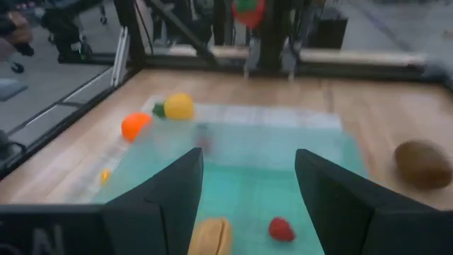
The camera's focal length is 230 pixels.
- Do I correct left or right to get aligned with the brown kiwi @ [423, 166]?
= right
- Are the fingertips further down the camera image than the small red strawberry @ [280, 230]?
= no
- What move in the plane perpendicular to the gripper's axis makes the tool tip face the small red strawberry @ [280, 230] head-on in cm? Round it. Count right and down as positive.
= [4, 12]
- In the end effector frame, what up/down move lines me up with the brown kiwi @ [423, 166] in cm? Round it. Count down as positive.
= 8
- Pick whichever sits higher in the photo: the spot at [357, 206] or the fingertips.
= the fingertips
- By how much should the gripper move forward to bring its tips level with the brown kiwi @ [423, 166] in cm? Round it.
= 14
